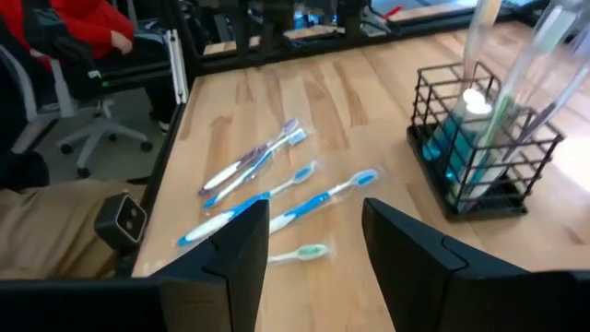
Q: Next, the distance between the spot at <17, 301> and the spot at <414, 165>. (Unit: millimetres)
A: 393
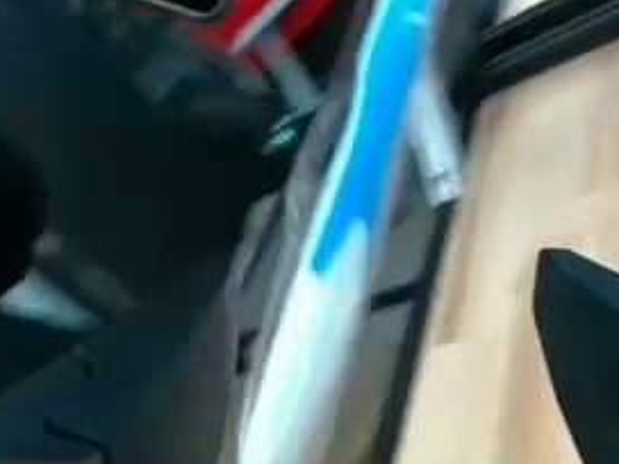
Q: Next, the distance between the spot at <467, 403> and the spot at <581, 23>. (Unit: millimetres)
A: 296
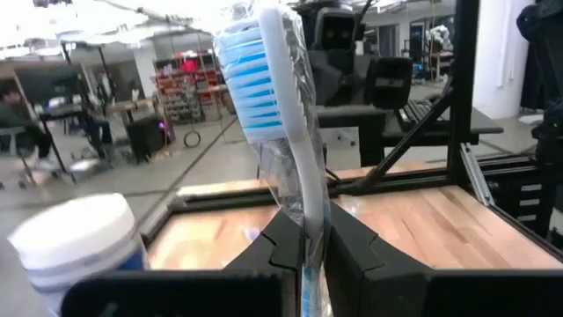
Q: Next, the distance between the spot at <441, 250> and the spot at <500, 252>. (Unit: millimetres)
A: 90
